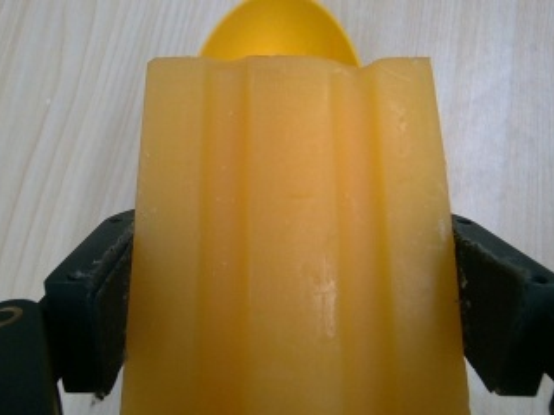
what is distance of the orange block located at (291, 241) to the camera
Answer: approximately 7.7 cm
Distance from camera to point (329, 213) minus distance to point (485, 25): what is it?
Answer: approximately -13.7 cm
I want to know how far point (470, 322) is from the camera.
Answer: approximately 8.0 cm
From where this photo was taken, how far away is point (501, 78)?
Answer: approximately 21.0 cm
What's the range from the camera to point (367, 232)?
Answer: approximately 8.0 cm
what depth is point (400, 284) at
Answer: approximately 7.8 cm
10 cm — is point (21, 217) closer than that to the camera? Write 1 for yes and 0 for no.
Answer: 0
